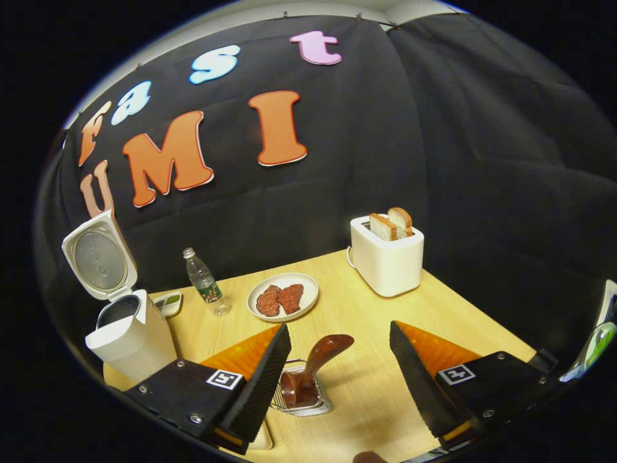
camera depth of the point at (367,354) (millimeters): 313
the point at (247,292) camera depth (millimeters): 635
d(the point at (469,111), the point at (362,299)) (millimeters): 759
